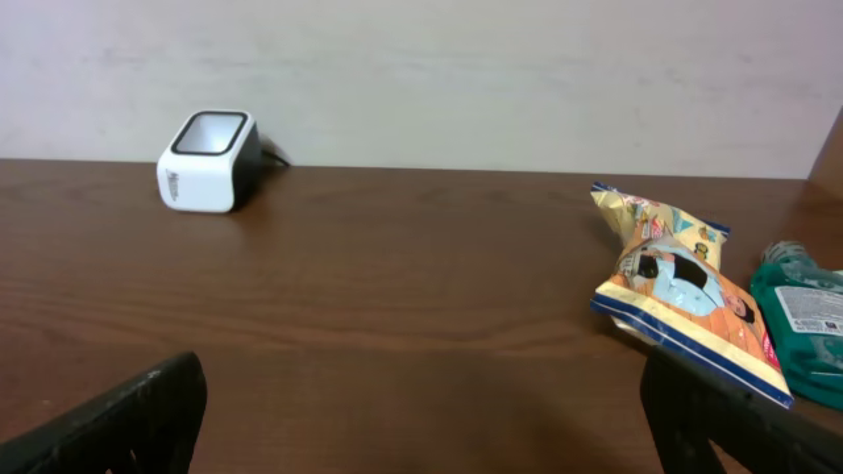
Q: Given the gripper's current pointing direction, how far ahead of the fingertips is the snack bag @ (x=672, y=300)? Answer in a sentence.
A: In the gripper's forward direction, the gap from the tips to the snack bag @ (x=672, y=300) measures 16.5 cm.
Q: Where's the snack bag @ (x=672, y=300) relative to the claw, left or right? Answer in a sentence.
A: In the photo, the snack bag @ (x=672, y=300) is found to the right of the gripper.
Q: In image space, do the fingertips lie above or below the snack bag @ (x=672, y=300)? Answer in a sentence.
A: The fingertips appear below the snack bag @ (x=672, y=300) in the image.
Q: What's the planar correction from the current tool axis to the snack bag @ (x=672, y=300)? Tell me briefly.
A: Move 16.6 cm to the right and 8.4 cm down.
